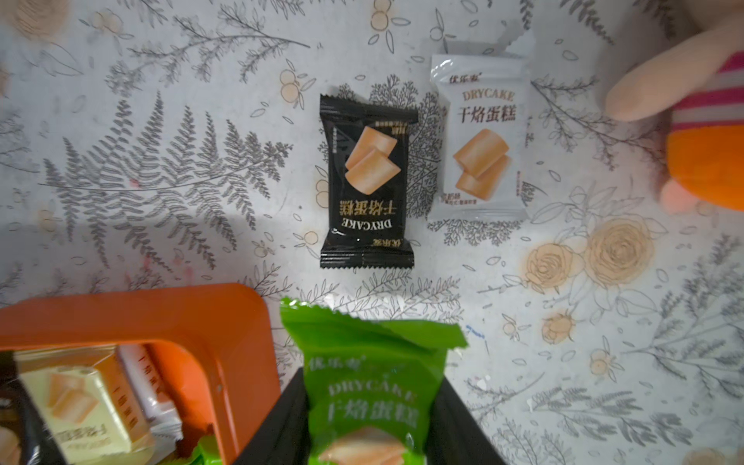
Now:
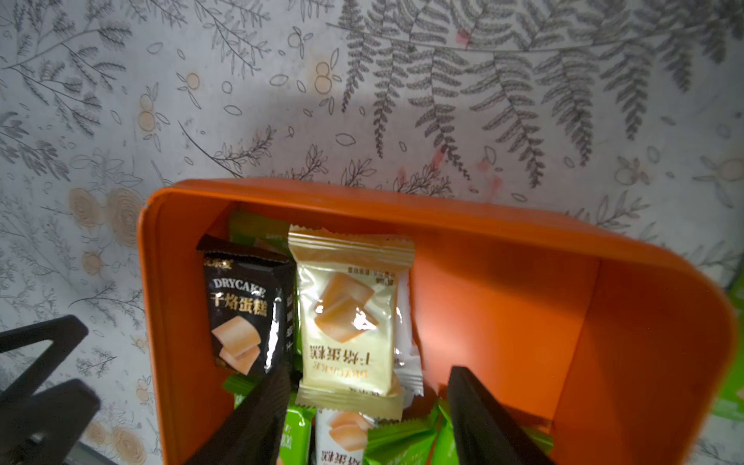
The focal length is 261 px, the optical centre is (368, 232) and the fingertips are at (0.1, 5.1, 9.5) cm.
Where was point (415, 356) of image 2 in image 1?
[169, 410]
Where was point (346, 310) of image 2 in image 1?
[71, 397]
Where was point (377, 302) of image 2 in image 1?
[91, 386]
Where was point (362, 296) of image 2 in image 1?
[79, 385]
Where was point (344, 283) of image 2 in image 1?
[61, 380]
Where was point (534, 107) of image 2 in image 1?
[193, 219]
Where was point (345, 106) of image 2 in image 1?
[70, 237]
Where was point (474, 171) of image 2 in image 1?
[173, 266]
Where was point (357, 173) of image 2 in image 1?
[96, 283]
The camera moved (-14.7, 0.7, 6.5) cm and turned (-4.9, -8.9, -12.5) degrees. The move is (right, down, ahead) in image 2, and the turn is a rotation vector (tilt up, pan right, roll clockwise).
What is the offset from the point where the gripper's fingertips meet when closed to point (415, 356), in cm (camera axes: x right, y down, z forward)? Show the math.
Match in image 1: (169, 410)
Lens distortion: small
Without the rotation = (169, 410) rotated by (4.9, 8.9, 12.5) degrees = (208, 328)
Shift in x = 208 - 415 = -207 px
Pixels from centre = 208 - 368 = -160 px
Depth = (focal length * move right - pixels from centre * move ahead) / shift = (261 * (-14.7) - (-160) * 6.5) / (-207) = (-3836.7 - (-1040)) / (-207) = -2796.7 / (-207) = 13.5 cm
Right of the camera ≈ 2.4 cm
Down from the camera ≈ 6.0 cm
Offset = (right, down, depth) - fingertips = (2.4, 6.0, 13.5) - (0.1, 5.1, 9.5) = (2.3, 0.9, 4.0) cm
Between the fingers? no
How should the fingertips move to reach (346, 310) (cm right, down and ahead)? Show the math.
Match in image 1: (71, 397)
Lens distortion: small
Without the rotation = (71, 397) rotated by (4.9, 8.9, 12.5) degrees = (138, 295)
Shift in x = 138 - 346 = -208 px
Pixels from centre = 138 - 368 = -230 px
Depth = (focal length * move right - pixels from centre * move ahead) / shift = (261 * (-14.7) - (-230) * 6.5) / (-208) = (-3836.7 - (-1495)) / (-208) = -2341.7 / (-208) = 11.3 cm
Right of the camera ≈ -0.9 cm
Down from the camera ≈ 3.1 cm
Offset = (right, down, depth) - fingertips = (-0.9, 3.1, 11.3) - (0.1, 5.1, 9.5) = (-1.0, -2.0, 1.8) cm
Between the fingers? no
